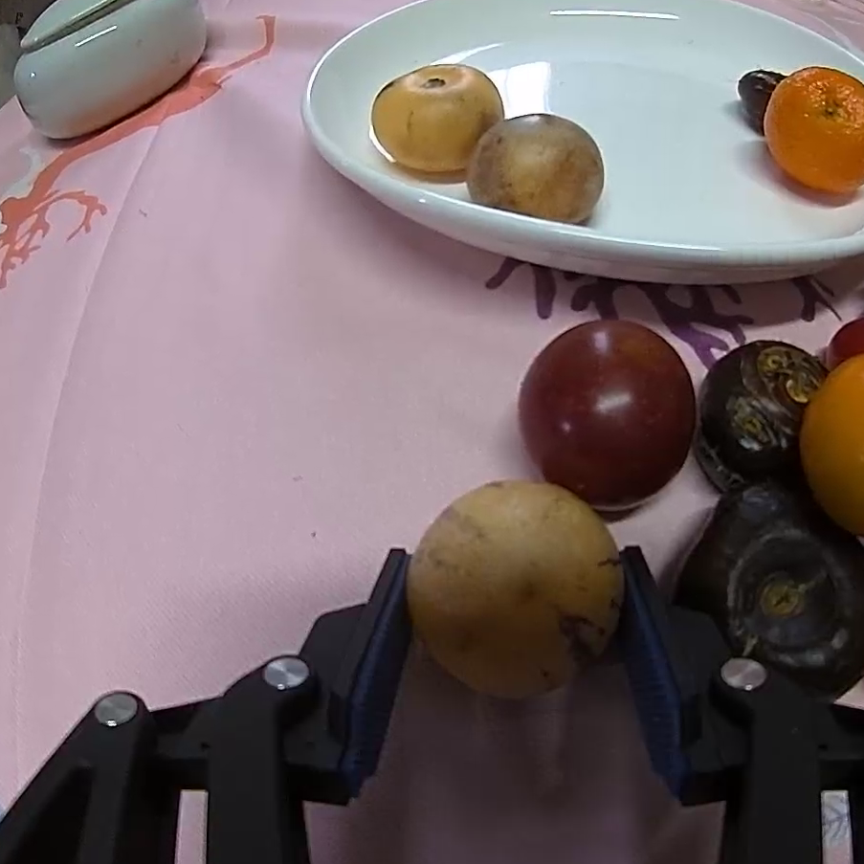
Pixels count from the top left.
From this vantage point, how far off is the big round tan fruit at (514, 581)? Tell me briefly.
Answer:
Its depth is about 96 millimetres.
width check, the big round tan fruit at (514, 581) vs 70 millimetres: is it wider
Answer:
No
dist the big round tan fruit at (514, 581) to the white oval plate at (642, 62)? Tell me briefly.
Answer:
roughly 268 millimetres
Tell me the distance from the camera to the white oval plate at (642, 62). Tell me briefly.
Answer:
About 255 millimetres.
